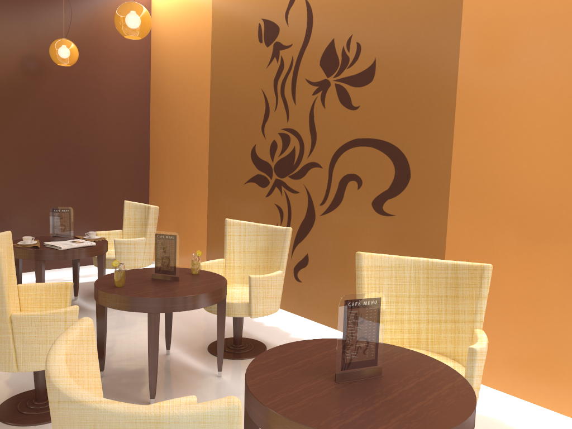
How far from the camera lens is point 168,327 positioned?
3.80 metres

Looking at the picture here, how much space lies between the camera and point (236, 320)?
3.96 meters

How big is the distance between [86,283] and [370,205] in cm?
375

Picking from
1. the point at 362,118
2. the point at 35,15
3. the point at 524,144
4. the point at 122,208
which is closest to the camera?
the point at 524,144

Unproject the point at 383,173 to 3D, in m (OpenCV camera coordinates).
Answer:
(0.75, -0.32, 3.83)

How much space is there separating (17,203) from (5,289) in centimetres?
371

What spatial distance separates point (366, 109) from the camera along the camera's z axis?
3.94 meters

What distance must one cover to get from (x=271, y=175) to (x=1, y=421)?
2973 millimetres

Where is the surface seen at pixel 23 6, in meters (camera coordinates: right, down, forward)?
(-2.98, -2.36, 5.62)

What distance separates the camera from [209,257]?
5.77m

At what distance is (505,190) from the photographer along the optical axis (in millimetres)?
3117

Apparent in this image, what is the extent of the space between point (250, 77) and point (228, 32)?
0.68 meters

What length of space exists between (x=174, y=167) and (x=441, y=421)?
5249 mm

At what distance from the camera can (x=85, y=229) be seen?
6.36 m

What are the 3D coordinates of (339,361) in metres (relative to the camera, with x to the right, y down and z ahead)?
(0.20, 0.56, 1.89)

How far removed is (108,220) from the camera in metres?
6.55

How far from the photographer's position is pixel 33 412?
2.85m

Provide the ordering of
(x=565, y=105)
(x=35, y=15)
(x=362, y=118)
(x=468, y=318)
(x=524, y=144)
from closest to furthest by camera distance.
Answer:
(x=468, y=318) → (x=565, y=105) → (x=524, y=144) → (x=362, y=118) → (x=35, y=15)

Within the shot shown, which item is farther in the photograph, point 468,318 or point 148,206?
point 148,206

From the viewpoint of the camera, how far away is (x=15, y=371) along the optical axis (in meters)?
2.61

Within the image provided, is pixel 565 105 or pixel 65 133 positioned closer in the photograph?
pixel 565 105

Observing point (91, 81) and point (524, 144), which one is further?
point (91, 81)

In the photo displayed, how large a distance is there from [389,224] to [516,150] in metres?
1.08
